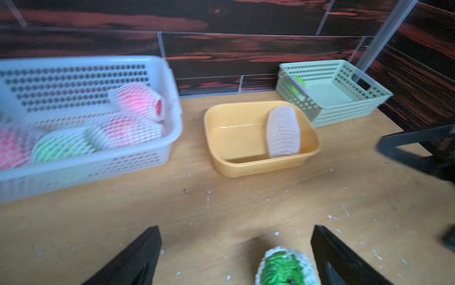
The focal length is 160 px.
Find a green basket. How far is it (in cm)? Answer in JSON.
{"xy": [332, 99], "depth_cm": 55.8}
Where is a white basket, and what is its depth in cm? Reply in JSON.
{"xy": [52, 91], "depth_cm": 33.5}
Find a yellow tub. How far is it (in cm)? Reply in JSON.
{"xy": [236, 122], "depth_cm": 40.4}
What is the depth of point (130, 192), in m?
0.287
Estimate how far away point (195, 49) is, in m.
0.404
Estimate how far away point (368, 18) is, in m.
0.502
